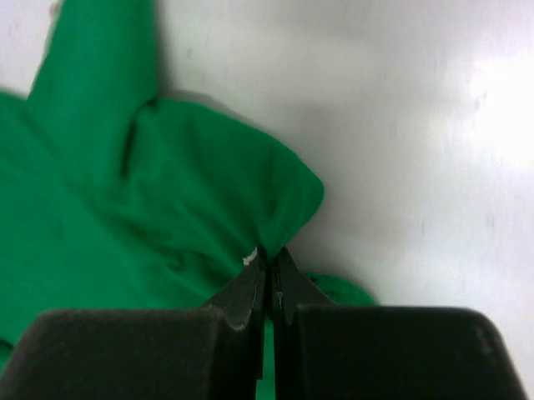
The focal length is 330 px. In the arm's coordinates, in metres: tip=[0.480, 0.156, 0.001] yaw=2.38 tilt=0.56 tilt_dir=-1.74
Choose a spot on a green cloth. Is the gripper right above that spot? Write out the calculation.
Green cloth: pixel (139, 195)
Spot straight below the gripper: (272, 245)
Error right in the image ≈ -0.062 m
Error up in the image ≈ 0.022 m
Image right, in the arm's axes = (cos(yaw), sin(yaw)) = (cos(2.38), sin(2.38)) = (-0.724, 0.690)
Image up, in the arm's axes = (-sin(yaw), cos(yaw)) = (-0.690, -0.724)
Move = error right * image right + error up * image up = -0.062 * (-0.724, 0.690) + 0.022 * (-0.690, -0.724) = (0.030, -0.059) m
Target = tip + move = (0.480, 0.156) + (0.030, -0.059) = (0.510, 0.097) m
Distance to move = sqrt(0.030^2 + (-0.059)^2) = 0.066 m
Lined up (within 0.02 m)? 0.066 >= 0.02, so no
